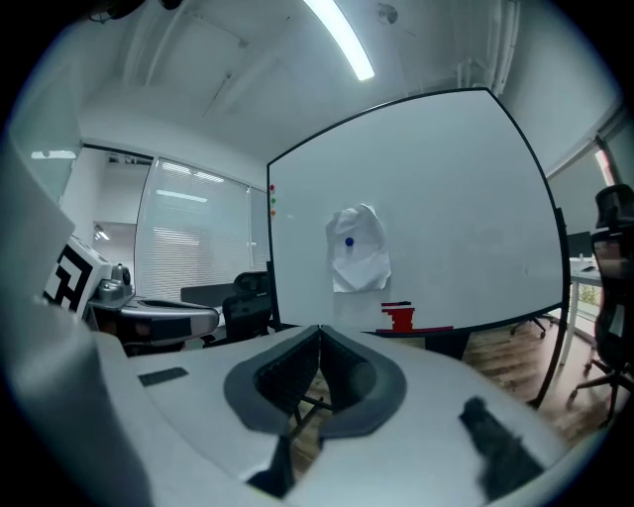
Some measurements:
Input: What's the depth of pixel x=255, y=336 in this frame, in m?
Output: Around 1.092 m.
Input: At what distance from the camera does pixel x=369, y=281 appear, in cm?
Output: Around 46.8 cm.
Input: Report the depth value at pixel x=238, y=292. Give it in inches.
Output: Around 36.9 in.
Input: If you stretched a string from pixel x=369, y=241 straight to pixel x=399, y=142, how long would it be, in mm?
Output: Around 391 mm.
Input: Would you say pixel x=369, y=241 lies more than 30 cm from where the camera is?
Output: Yes.
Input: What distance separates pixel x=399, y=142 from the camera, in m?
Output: Around 0.433 m.
